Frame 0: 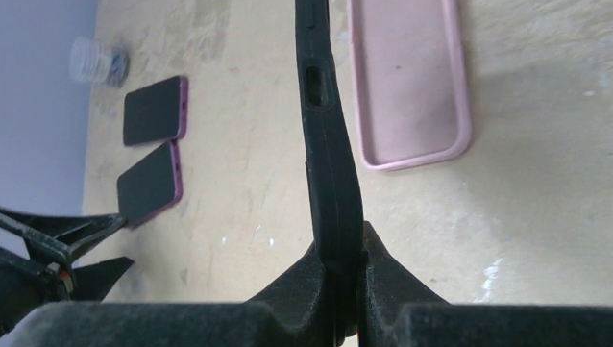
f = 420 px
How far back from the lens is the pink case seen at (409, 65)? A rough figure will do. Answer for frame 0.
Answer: About 26 cm.
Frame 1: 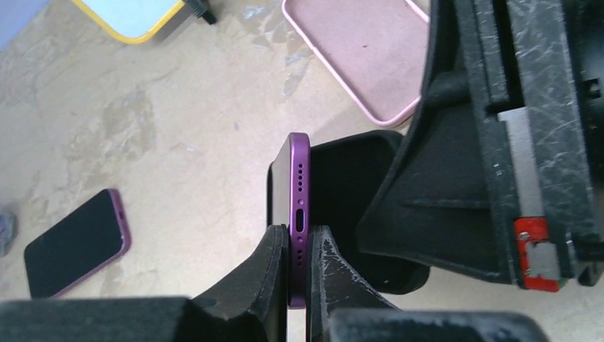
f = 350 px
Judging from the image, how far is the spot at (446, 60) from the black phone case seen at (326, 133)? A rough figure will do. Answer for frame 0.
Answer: About 16 cm.
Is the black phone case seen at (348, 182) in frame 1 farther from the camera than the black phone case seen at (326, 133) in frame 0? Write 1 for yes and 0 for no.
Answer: 1
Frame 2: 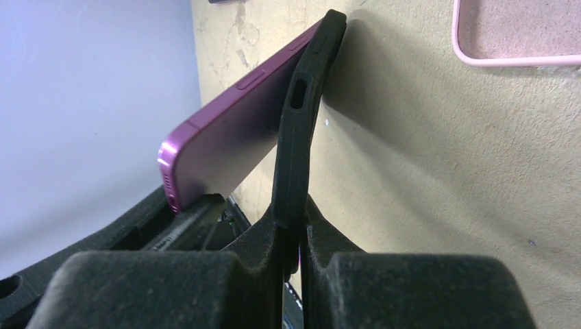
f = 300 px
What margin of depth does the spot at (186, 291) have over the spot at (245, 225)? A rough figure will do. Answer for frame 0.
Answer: About 7 cm.
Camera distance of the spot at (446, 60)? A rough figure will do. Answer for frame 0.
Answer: About 24 cm.
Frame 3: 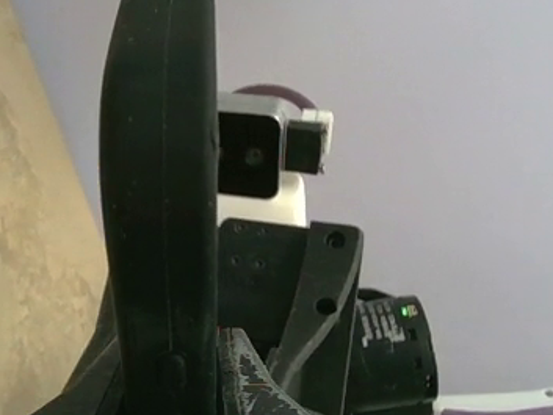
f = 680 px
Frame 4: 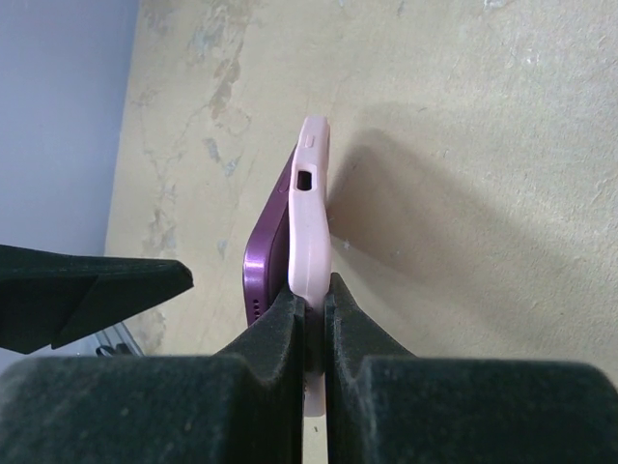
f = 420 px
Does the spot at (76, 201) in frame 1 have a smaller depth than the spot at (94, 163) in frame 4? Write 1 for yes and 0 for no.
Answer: 1
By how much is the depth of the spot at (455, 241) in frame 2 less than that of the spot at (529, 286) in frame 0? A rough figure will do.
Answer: 5 cm.
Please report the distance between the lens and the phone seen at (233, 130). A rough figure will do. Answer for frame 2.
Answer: About 13 cm.
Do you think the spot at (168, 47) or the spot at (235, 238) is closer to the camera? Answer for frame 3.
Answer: The spot at (168, 47).
